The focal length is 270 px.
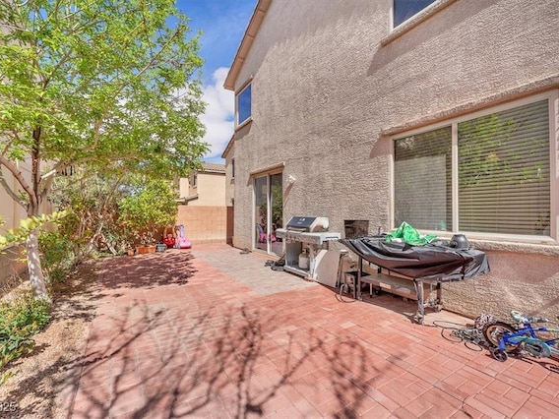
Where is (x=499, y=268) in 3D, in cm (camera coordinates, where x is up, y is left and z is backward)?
(-91, -342, -431)

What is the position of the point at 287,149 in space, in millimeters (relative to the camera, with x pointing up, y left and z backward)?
(2018, -275, -9122)

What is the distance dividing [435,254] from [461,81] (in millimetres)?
3048

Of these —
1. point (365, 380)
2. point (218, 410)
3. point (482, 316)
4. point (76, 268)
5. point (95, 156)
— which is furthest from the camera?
point (76, 268)

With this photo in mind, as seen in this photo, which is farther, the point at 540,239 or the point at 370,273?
the point at 370,273

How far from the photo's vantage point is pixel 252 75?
11.4 m

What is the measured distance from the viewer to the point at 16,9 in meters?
4.41

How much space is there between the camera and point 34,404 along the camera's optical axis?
2.65 m

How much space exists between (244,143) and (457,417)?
11.0 m

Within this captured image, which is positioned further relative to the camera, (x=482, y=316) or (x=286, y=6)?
(x=286, y=6)

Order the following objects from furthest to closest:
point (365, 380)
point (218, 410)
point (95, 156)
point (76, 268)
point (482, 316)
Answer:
point (76, 268) → point (95, 156) → point (482, 316) → point (365, 380) → point (218, 410)

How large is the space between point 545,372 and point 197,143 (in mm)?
7455

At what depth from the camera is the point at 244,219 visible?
11909 mm

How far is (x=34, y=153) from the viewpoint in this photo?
15.9 ft

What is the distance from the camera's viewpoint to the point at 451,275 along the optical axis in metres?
4.03

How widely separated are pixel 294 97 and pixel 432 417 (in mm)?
8478

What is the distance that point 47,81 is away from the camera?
4.61 metres

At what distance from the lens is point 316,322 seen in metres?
4.56

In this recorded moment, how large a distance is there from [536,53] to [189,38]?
6.42 metres

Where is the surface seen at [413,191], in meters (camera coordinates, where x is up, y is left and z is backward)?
(0.37, -2.72, -5.58)

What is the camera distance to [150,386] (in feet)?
9.59

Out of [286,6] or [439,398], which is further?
[286,6]

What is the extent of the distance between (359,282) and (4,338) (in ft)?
18.8
